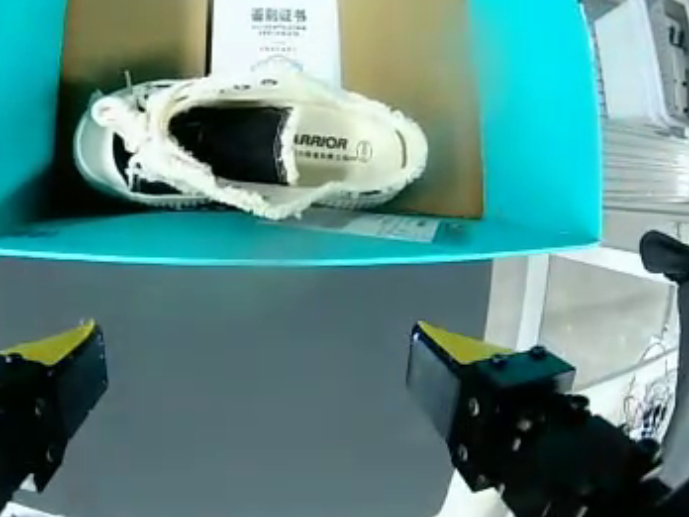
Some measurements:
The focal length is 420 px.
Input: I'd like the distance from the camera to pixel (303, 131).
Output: 28.9 centimeters
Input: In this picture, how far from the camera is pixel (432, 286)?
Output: 38.6 centimeters
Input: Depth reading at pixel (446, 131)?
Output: 35.7 centimeters
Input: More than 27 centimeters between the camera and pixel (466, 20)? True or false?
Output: true
